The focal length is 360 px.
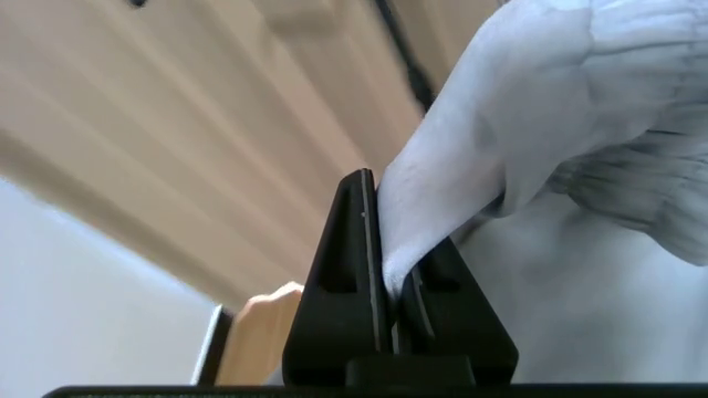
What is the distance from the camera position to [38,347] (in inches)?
38.01

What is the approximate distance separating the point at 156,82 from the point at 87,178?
1.496 ft

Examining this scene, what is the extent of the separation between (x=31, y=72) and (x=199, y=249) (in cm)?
70.0

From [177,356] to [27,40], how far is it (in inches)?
43.60

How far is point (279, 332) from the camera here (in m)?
1.488

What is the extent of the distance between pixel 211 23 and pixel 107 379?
3.583ft

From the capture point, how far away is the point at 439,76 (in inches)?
30.47

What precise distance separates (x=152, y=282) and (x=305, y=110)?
0.935m

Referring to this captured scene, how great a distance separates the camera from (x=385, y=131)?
2.876ft

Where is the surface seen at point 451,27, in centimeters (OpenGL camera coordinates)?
(19.9, 32.9, -68.3)

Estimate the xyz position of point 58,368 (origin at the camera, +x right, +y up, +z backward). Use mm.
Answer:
(-805, -475, -993)

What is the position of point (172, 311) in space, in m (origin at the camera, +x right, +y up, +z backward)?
(-0.672, -0.432, -1.368)

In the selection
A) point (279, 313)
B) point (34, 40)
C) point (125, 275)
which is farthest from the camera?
point (279, 313)

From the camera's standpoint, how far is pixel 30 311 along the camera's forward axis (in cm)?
97.0

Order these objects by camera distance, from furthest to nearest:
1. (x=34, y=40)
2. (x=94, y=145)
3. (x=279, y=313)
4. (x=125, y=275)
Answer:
(x=279, y=313)
(x=125, y=275)
(x=94, y=145)
(x=34, y=40)

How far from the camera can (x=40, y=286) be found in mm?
1006

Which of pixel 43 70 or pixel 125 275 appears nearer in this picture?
pixel 43 70

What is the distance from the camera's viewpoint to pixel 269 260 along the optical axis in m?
1.347

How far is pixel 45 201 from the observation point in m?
1.039

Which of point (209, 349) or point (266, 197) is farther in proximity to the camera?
point (209, 349)

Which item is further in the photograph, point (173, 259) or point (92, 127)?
point (173, 259)

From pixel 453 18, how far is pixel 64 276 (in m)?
1.244

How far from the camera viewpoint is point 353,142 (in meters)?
0.875
